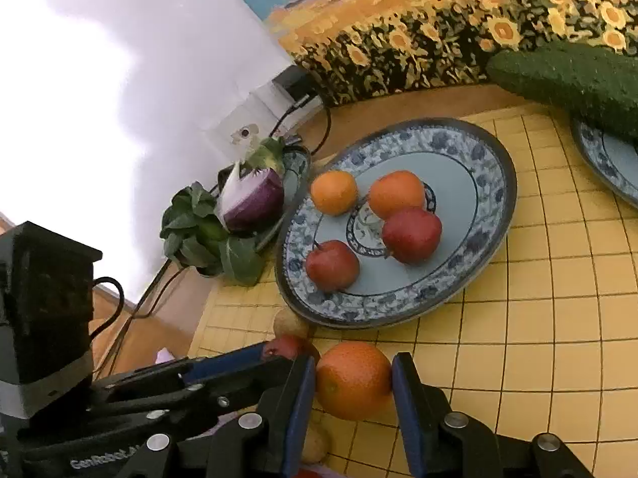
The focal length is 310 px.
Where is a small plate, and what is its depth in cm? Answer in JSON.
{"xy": [465, 169], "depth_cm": 18.7}
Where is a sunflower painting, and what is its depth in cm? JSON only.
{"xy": [378, 19], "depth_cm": 23.0}
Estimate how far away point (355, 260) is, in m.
0.186
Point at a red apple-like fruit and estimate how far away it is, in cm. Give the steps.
Position in the image: (330, 265)
Edge pixels: (316, 248), (349, 285)
Span in pixels = sqrt((349 - 316)^2 + (285 - 248)^2) = 50 px
Actual span ≈ 2.9 cm
Distance from the camera = focal length * actual span / span in pixels = 310 * 2.9 / 50 = 18.0 cm
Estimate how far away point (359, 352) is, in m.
0.126
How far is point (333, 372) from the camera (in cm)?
12.2
